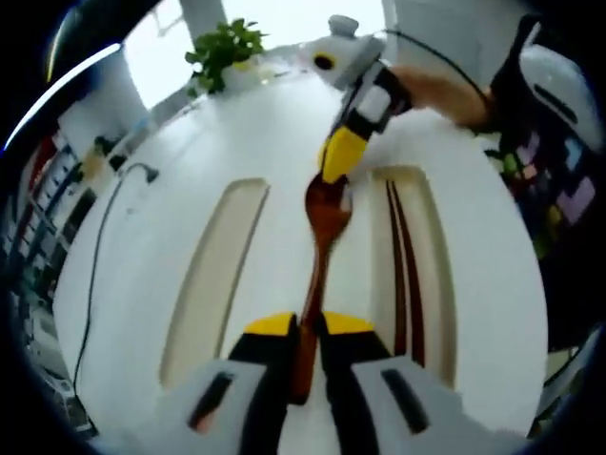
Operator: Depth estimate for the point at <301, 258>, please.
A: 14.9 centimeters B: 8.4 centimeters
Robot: A: 14.9 centimeters
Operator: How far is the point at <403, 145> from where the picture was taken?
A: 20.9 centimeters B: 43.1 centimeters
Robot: A: 20.9 centimeters
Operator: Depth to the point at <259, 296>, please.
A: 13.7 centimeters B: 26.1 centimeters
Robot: A: 13.7 centimeters
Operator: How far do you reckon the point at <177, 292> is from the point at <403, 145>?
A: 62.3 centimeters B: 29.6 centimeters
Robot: B: 29.6 centimeters
